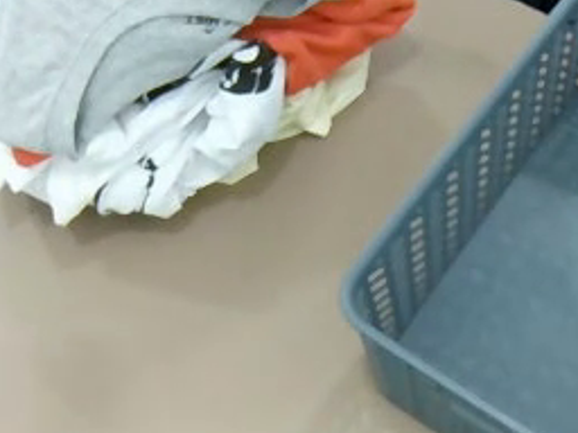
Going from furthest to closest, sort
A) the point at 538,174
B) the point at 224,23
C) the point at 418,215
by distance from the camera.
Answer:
the point at 538,174 → the point at 224,23 → the point at 418,215

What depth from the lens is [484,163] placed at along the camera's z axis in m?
0.47

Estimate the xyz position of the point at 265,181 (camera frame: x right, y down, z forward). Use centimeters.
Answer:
(-1.7, -2.4, 57.5)

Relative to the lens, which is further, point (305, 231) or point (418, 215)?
point (305, 231)

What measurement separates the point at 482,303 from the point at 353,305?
0.15 m

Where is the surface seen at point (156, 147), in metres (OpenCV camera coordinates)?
(-0.084, -0.043, 0.513)

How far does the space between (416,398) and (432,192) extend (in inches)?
4.32

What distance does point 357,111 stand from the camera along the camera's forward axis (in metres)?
0.59

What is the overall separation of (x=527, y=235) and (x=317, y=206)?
14.3cm

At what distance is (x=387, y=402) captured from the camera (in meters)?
0.48

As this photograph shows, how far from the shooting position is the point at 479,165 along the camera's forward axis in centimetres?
47.1

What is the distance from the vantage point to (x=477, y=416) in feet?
1.24

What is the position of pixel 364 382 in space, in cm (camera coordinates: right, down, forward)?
(4.5, 10.1, 49.3)

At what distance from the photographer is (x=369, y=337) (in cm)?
37.7

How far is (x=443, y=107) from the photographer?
58.8 centimetres

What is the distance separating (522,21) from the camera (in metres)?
0.62

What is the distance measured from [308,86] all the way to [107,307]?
20.0 cm

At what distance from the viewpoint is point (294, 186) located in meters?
0.57

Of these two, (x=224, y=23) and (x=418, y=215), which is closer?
(x=418, y=215)

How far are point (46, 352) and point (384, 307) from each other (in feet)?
0.78

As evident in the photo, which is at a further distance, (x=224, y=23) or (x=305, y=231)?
(x=305, y=231)

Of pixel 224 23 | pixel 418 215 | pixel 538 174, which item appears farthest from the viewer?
pixel 538 174

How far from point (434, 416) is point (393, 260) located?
0.296ft
